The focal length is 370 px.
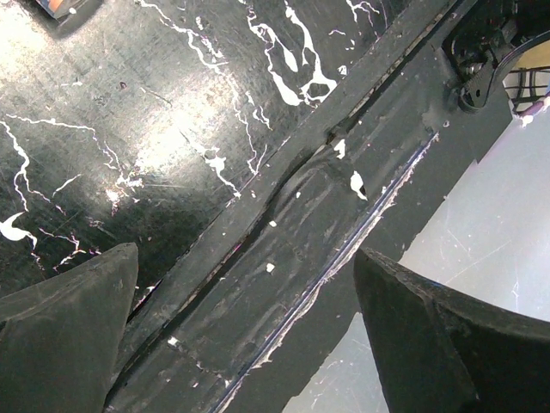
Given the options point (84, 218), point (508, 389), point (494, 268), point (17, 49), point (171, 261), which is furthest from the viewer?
point (494, 268)

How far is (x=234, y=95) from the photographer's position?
0.701 ft

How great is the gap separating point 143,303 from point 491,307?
17.4 centimetres

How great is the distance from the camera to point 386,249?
30.5 centimetres

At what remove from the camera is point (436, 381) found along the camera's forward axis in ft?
0.29

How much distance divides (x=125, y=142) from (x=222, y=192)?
61 mm

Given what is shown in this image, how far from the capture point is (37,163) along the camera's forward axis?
16.6 cm

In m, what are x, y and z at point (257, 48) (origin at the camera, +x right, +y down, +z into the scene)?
(-0.011, -0.092, 0.216)

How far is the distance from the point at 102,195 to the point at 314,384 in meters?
0.21

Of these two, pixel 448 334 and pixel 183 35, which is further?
pixel 183 35

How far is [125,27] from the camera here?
17.6 centimetres

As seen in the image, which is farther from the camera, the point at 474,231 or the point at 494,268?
the point at 494,268

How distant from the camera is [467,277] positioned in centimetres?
37.9

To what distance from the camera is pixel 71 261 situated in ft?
0.59

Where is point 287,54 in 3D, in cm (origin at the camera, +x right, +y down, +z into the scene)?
(0.7, -9.2, 22.7)

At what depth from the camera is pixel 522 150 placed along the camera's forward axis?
392 mm

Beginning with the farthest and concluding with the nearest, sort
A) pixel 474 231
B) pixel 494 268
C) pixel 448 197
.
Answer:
pixel 494 268 > pixel 474 231 > pixel 448 197

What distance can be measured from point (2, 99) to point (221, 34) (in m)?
0.11

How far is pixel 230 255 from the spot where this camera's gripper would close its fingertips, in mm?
92

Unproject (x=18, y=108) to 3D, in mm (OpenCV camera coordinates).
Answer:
(-115, -44, 158)

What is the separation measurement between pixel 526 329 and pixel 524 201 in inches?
15.91

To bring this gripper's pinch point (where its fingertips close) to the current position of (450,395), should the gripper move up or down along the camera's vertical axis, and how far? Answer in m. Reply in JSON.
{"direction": "down", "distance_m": 0.021}

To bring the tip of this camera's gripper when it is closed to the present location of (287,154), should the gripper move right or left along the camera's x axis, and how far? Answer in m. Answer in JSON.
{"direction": "right", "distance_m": 0.020}

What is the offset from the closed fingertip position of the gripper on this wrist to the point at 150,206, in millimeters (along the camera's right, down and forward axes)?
(-55, -19, 49)

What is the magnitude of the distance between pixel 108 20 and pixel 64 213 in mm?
96

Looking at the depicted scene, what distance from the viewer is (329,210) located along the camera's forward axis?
0.889ft

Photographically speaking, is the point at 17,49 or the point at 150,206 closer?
the point at 17,49
